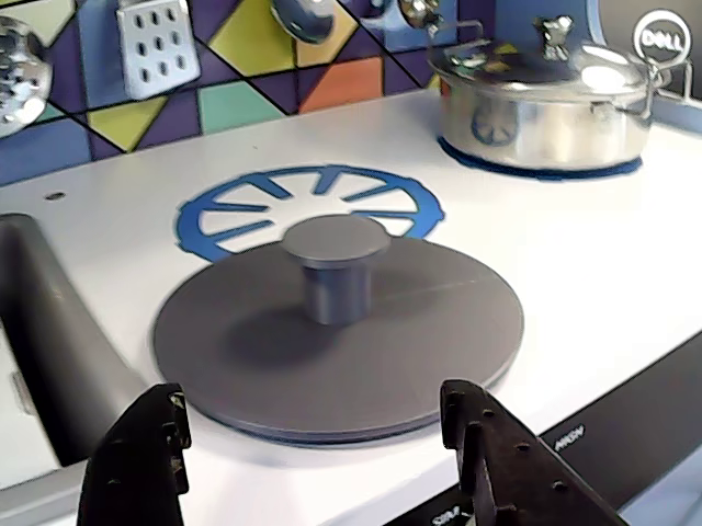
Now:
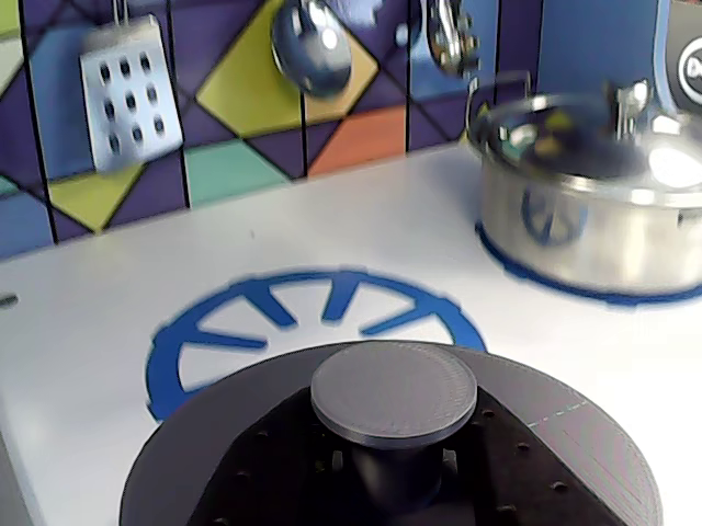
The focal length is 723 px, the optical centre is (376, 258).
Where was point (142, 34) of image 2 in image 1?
out of view
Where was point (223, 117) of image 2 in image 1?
[230, 61]
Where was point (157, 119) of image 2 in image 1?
[179, 58]
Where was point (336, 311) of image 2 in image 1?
[322, 188]
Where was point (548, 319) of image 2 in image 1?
[491, 189]
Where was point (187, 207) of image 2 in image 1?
[200, 134]
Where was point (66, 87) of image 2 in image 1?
[103, 30]
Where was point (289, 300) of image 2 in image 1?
[285, 183]
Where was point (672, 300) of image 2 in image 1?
[593, 177]
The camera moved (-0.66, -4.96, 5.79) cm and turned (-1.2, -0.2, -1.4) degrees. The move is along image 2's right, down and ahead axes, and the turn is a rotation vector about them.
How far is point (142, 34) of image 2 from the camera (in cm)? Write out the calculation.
Same point in image 1: out of view, so can't triangulate
Estimated depth ≈ 24.8 cm
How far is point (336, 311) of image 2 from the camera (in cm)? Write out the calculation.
Same point in image 1: (322, 188)
Lens distortion: small
Without the rotation = (322, 188) rotated by (1.2, 0.2, 1.4) degrees = (326, 171)
Parallax in y = 171 - 311 = -140 px
Pixels from centre = 171 - 258 = -87 px
Depth = (focal length × move down - pixels from centre × move ahead) / parallax = (723 × (-4.96) - (-87) × 5.79) / (-140) = (-3586.08 - (-503.73)) / (-140) = -3082.35 / (-140) = 22.0 cm
